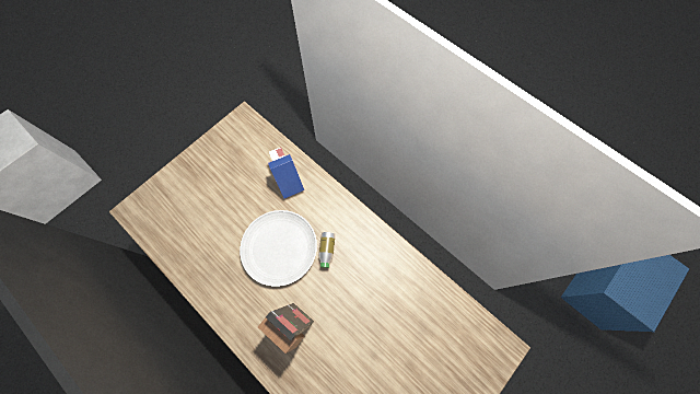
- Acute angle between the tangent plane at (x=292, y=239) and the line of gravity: 90°
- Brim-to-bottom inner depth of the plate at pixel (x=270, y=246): 24 millimetres
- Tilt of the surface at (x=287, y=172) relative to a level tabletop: 59°
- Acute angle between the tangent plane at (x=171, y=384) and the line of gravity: 0°
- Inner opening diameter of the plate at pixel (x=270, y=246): 233 millimetres
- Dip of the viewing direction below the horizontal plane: 70°
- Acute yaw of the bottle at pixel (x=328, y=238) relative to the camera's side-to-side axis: 85°
